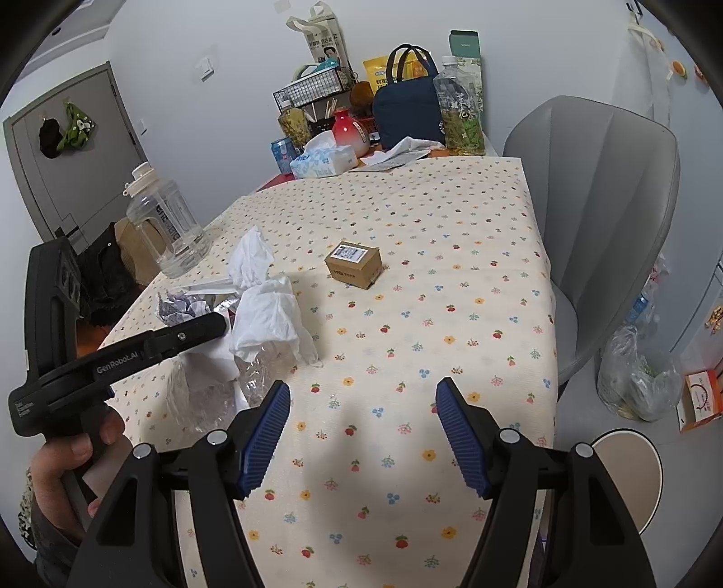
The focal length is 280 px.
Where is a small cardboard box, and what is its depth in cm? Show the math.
Position in the image: (352, 264)
Opposite edges: (328, 254), (381, 271)
Size in the image = sqrt((381 - 328)^2 + (271 - 254)^2) = 56 px
Real size ≈ 5.4 cm
Distance = focal length * real size / size in the image = 280 * 5.4 / 56 = 27.0 cm
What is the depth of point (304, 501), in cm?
14.0
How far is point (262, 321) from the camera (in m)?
0.17
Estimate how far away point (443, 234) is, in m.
0.30
